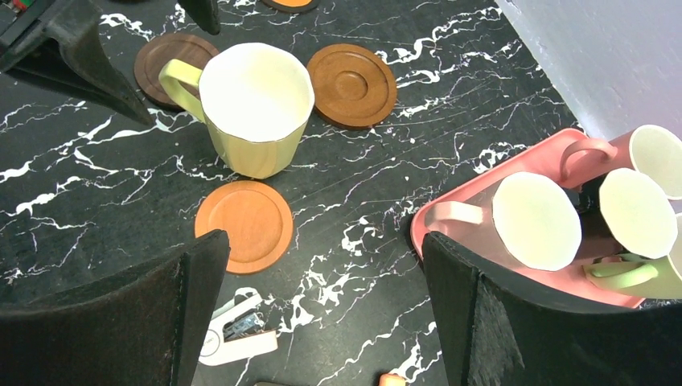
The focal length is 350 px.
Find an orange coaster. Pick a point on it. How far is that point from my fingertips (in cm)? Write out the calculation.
Where the fingertips would meet: at (323, 238), depth ≈ 14.9 cm
Orange coaster: at (244, 209), depth ≈ 33.3 cm
Ahead = object depth - fingertip depth = 33.3 - 14.9 = 18.4 cm
Right of the fingertips ≈ -8.4 cm
Down from the fingertips ≈ -0.5 cm
Straight-line distance = sqrt(ahead^2 + right^2 + down^2) = sqrt(18.4^2 + (-8.4)^2 + (-0.5)^2) = 20.2 cm
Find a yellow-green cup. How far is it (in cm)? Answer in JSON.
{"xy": [640, 277], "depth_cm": 32.0}
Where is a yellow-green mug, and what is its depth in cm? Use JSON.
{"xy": [252, 84], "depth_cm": 25.8}
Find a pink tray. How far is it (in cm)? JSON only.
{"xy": [538, 160], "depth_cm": 43.9}
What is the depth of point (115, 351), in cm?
7.5
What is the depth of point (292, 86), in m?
0.26
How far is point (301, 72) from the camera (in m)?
0.27
